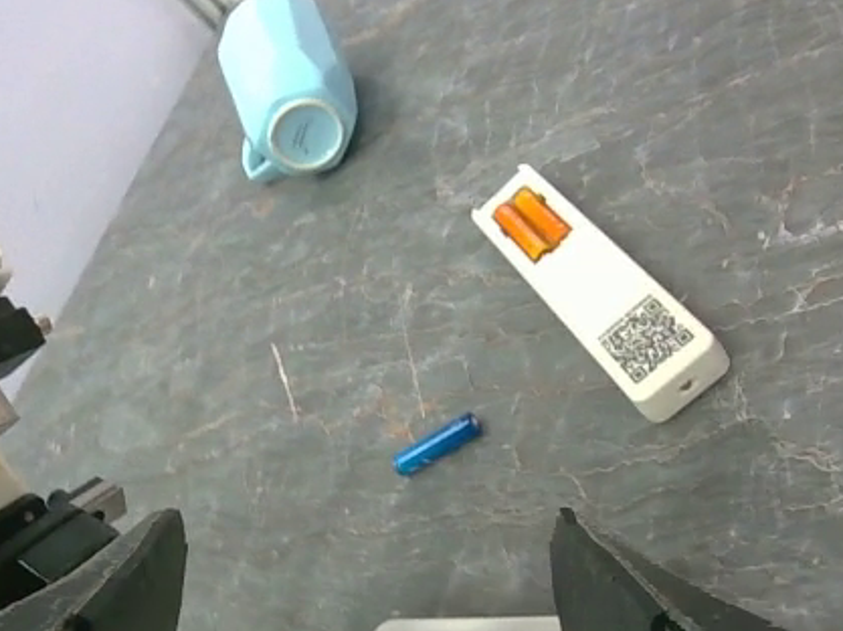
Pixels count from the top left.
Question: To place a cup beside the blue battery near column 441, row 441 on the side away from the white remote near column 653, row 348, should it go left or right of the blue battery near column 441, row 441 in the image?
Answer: left

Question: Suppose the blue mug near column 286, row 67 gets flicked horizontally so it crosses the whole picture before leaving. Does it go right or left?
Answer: right

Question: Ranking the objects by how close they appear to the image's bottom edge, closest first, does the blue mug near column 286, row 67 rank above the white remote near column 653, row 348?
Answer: no

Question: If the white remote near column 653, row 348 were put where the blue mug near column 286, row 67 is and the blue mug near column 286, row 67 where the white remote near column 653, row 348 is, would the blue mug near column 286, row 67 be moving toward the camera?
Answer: yes

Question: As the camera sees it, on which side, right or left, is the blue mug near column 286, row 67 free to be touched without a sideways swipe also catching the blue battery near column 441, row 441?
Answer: left

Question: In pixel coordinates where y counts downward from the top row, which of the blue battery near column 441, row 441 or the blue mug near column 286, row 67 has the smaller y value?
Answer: the blue mug

